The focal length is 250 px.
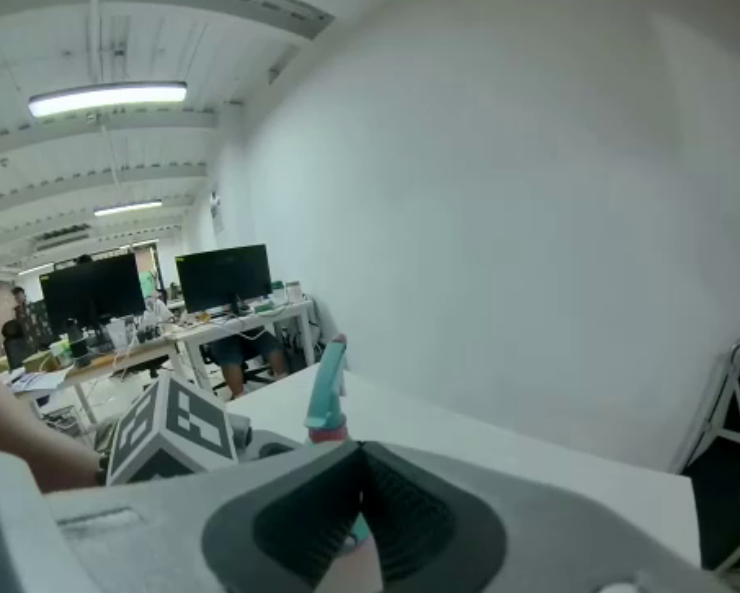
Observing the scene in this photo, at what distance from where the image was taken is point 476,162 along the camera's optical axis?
895mm

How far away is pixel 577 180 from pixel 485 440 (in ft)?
2.91

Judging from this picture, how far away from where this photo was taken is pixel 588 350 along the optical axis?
28.58 inches

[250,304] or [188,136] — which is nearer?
[250,304]

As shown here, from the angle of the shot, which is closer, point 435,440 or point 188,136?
point 435,440

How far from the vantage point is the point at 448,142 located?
3.114 feet

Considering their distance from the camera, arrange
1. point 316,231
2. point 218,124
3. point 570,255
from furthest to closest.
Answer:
point 218,124 > point 316,231 > point 570,255

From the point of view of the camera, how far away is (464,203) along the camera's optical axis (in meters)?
0.97

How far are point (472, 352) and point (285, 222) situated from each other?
1.70 meters

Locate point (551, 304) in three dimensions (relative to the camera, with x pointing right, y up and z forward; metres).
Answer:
(0.683, -0.019, 0.810)

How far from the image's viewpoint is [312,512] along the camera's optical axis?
0.221 ft

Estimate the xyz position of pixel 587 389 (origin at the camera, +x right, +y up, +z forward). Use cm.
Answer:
(85.1, -34.3, 73.4)

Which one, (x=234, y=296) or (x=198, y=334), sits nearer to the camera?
(x=198, y=334)

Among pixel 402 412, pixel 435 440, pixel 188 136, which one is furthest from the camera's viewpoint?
pixel 188 136

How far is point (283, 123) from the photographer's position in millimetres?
1692

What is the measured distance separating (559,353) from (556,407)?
246mm

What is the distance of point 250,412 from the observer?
1.502ft

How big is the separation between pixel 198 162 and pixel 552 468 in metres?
4.83

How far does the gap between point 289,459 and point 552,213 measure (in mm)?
1023

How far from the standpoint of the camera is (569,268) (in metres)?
0.75

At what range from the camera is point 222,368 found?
1.53 m

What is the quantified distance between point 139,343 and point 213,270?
0.62 meters

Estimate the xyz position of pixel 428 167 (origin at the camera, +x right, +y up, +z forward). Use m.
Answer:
(0.264, 0.584, 1.041)
